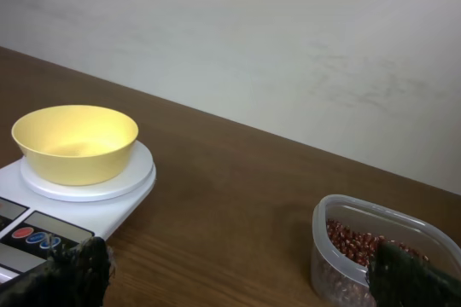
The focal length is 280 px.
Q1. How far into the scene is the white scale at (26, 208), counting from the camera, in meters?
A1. approx. 0.272 m

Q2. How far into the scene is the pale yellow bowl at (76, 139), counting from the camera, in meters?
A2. approx. 0.350 m

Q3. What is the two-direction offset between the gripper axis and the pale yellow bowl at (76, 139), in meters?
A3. left: 0.214 m, then down: 0.058 m

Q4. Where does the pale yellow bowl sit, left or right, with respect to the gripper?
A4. left

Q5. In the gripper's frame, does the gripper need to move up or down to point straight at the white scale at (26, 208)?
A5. down

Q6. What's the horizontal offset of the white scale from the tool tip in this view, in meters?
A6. left: 0.215 m

